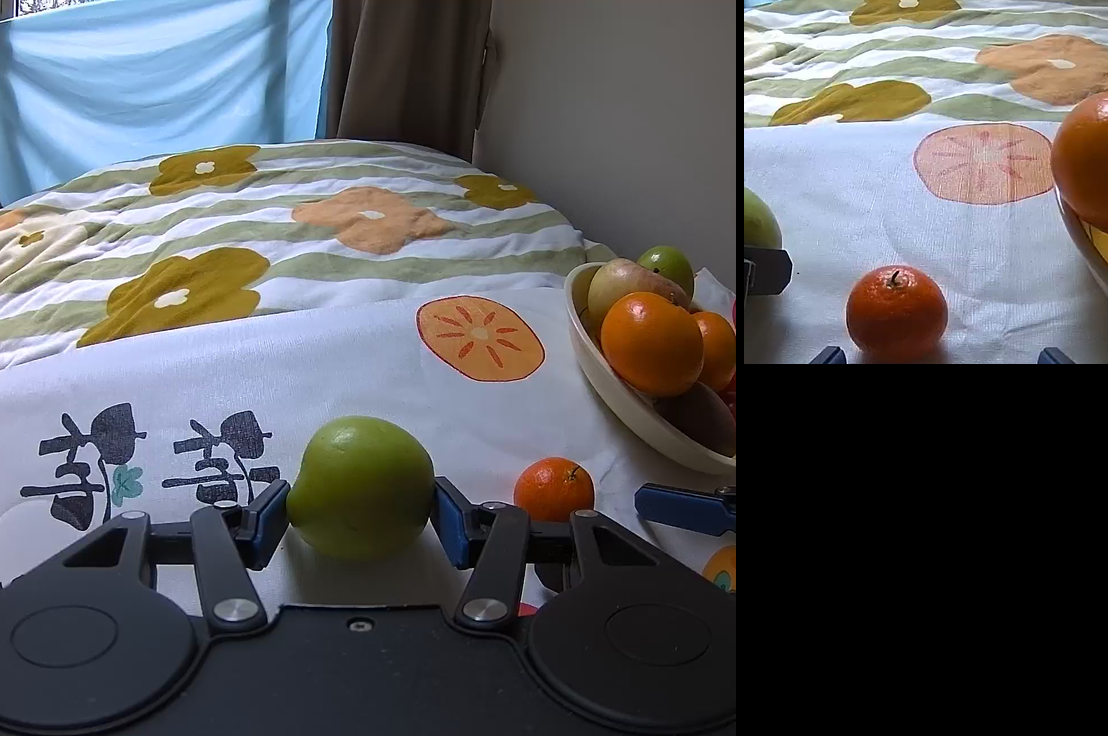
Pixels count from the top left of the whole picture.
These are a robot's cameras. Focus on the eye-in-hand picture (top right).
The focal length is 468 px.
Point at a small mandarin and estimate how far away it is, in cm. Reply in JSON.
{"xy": [896, 315], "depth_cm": 16.0}
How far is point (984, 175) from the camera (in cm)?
25.0
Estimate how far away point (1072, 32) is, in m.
0.846
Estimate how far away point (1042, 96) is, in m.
0.670
